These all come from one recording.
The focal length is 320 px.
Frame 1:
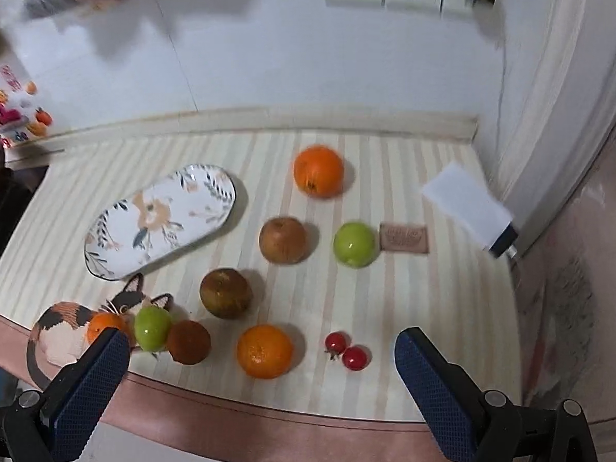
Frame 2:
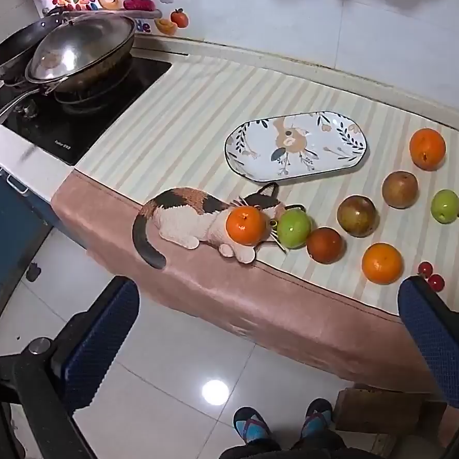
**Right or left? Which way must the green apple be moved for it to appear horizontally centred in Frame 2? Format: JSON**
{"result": "left"}

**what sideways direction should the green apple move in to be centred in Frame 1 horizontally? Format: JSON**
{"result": "right"}

